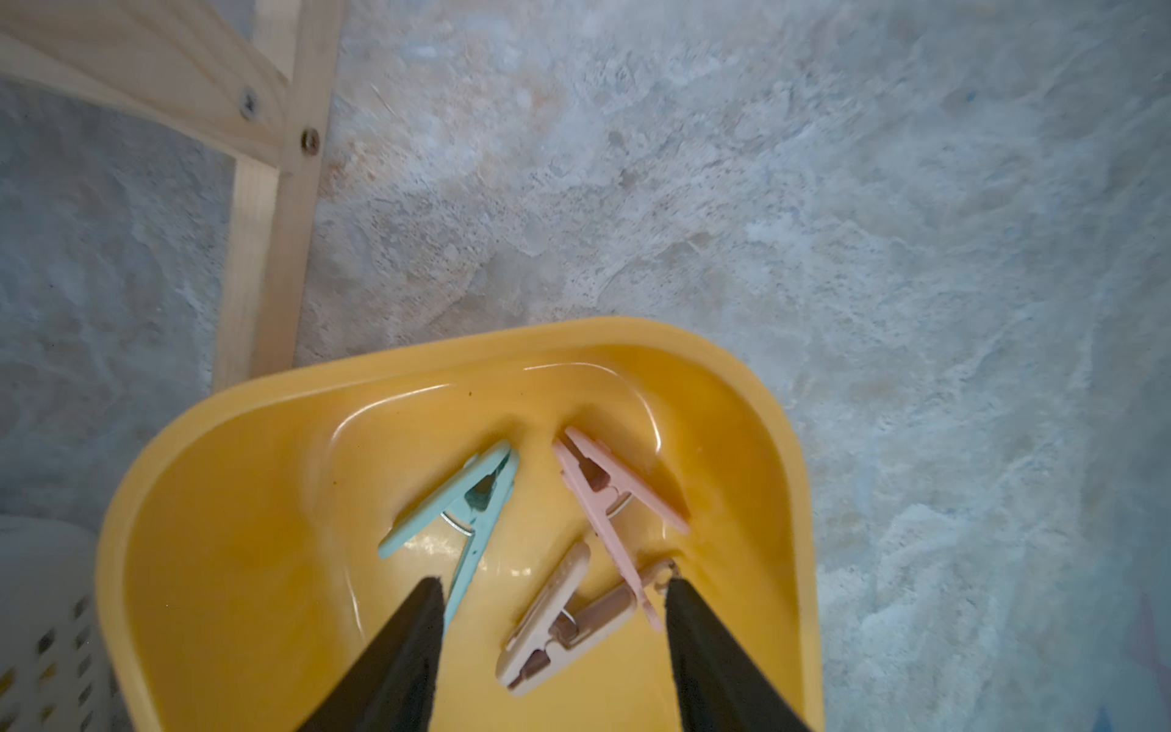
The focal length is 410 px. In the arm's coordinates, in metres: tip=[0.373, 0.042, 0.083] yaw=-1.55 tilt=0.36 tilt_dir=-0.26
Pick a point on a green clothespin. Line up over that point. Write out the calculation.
Green clothespin: at (469, 506)
Going straight down, the gripper lands at: (544, 479)
Offset right in the image ~ -0.028 m
Offset up in the image ~ -0.003 m
Image right, in the arm's axes = (cos(yaw), sin(yaw)) = (cos(-1.55), sin(-1.55)) = (0.021, -1.000)
Image up, in the arm's axes = (-sin(yaw), cos(yaw)) = (1.000, 0.021)
Move = offset right * image right + offset up * image up = -0.028 * (0.021, -1.000) + (-0.003) * (1.000, 0.021) = (-0.004, 0.028) m
New position = tip + move = (0.373, 0.042) + (-0.004, 0.028) = (0.369, 0.070) m
Length of the move = sqrt((-0.004)**2 + 0.028**2) = 0.028 m
Lined up to begin with (within 0.02 m)? 0.028 >= 0.02, so no
